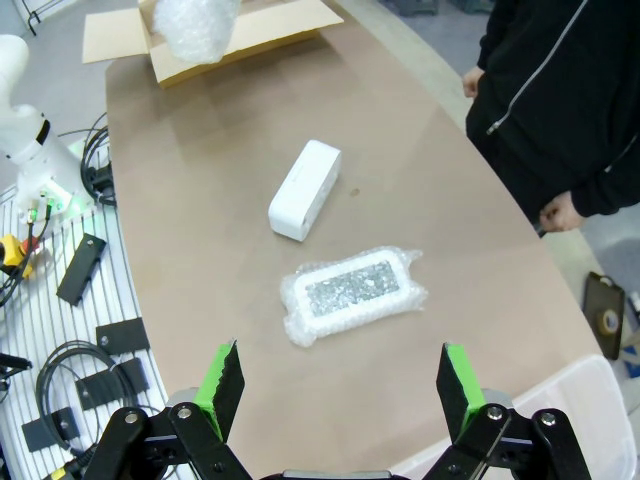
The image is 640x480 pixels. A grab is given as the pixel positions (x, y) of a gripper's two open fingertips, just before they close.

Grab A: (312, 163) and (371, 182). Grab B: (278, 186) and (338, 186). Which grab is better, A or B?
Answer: B

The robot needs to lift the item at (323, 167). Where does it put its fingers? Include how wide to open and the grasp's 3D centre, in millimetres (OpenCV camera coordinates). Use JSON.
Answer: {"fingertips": [[279, 179], [337, 199]], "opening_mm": 87, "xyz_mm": [-17, -80, 495]}

